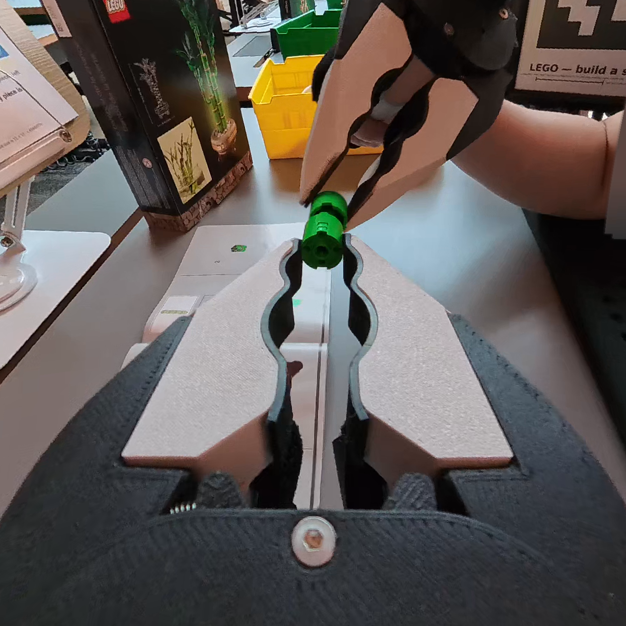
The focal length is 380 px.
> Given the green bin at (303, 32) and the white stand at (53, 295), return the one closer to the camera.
white stand
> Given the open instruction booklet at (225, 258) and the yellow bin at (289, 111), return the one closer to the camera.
open instruction booklet
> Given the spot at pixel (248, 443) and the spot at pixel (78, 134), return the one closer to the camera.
spot at pixel (248, 443)
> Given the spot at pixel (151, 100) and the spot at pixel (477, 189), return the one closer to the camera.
spot at pixel (151, 100)
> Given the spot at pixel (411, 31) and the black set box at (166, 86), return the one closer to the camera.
spot at pixel (411, 31)
